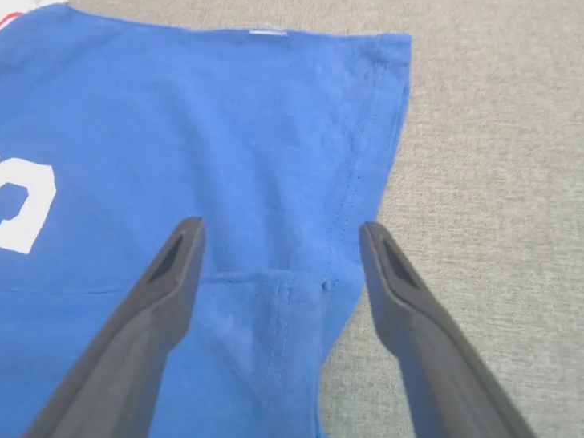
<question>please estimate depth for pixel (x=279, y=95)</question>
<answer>21.7 cm, roughly.</answer>
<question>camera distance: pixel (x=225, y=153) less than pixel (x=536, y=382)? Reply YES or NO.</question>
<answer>NO.</answer>
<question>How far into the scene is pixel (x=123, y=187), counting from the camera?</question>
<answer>Maybe 20.2 cm.</answer>
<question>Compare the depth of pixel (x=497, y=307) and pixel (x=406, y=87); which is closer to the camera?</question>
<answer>Pixel (x=497, y=307) is nearer.</answer>
